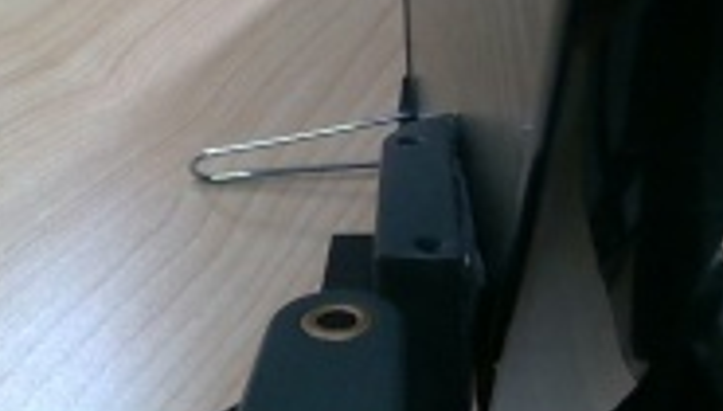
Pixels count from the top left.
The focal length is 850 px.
(1) Farther one, the surface at (525,131) or the surface at (193,377)?
Solution: It's the surface at (193,377).
(2) Looking at this photo, what's the depth of the surface at (338,154)?
Solution: It's about 29.9 cm away.
(3) From where this photo was taken, how far away is the surface at (310,135)?
Solution: Its depth is about 30.1 cm.
(4) Along the viewing direction, how far away is the surface at (248,244)?
Solution: Its depth is about 27.1 cm.
(5) Camera-to-surface at (654,68) range?
Solution: Somewhere near 5.1 cm.
(6) Tell me how far into the scene the surface at (701,225) sits, measured from the camera.
Solution: 5.9 cm, roughly.
(7) How far apart are the surface at (310,135) and the surface at (654,68) in real space, point to point?
Solution: approx 25.3 cm
